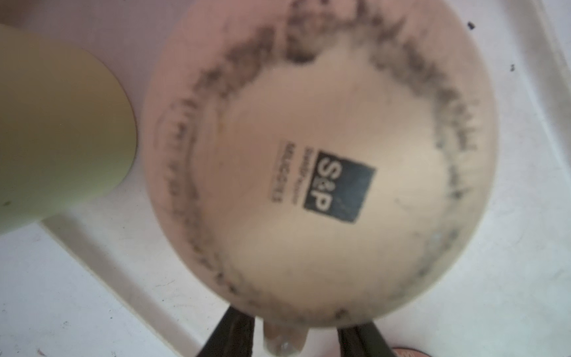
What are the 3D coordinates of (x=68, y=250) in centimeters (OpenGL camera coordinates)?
(-14.1, -4.4, -15.3)

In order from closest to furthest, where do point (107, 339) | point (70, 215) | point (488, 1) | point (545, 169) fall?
point (488, 1) < point (545, 169) < point (70, 215) < point (107, 339)

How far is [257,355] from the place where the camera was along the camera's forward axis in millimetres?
174

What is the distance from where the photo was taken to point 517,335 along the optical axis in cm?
15.2

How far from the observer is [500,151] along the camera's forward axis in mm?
118

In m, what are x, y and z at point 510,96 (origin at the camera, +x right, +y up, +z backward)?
(0.119, 0.041, -0.110)

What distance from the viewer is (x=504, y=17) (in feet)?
0.328

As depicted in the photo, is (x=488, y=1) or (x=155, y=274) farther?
(x=155, y=274)

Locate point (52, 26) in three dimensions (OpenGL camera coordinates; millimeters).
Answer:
(-120, 74, -117)

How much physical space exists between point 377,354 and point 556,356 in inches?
8.25

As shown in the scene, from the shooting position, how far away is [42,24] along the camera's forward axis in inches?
4.61

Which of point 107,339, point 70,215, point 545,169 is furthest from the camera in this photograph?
point 107,339

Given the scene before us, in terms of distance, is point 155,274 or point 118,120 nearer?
point 118,120

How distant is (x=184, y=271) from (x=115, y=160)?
0.260 ft

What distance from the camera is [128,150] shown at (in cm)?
12.8

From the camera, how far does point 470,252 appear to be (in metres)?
0.137

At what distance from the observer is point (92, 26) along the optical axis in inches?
4.54

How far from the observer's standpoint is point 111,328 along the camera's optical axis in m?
0.176

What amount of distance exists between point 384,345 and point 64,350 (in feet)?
0.811

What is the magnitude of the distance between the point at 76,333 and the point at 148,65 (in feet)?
0.642

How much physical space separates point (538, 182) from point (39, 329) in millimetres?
352

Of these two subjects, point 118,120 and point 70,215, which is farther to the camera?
point 70,215
